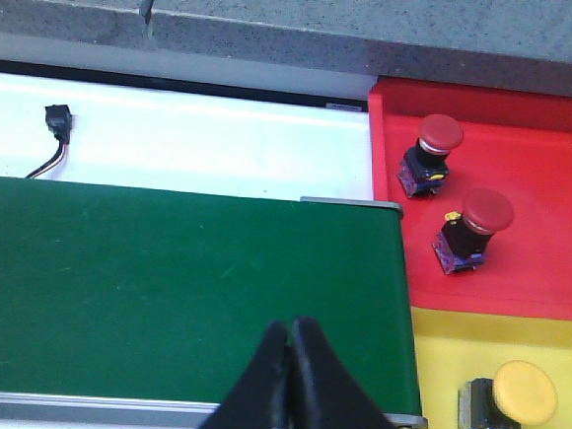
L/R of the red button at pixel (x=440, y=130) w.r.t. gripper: right
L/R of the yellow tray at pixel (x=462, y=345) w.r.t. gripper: right
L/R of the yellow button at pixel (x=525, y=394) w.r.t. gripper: right
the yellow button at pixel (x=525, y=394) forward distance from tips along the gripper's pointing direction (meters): 0.14
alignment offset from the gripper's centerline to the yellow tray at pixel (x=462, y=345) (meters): 0.13 to the right, then 0.15 down
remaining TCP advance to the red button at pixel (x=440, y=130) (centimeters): 30
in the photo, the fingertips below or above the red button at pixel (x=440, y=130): below
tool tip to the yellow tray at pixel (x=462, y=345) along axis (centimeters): 23
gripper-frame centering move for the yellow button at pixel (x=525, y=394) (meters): 0.14 to the right, then 0.12 down
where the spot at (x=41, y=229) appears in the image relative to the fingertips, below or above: above
